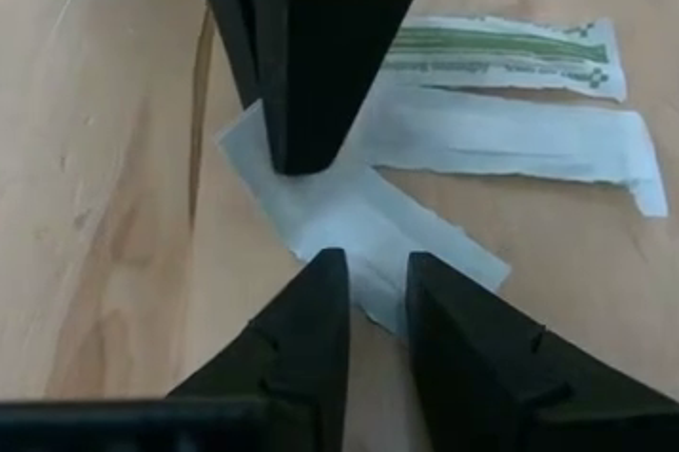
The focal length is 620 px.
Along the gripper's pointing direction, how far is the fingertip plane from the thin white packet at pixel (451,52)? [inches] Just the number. 1.9
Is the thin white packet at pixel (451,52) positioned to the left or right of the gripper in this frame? right
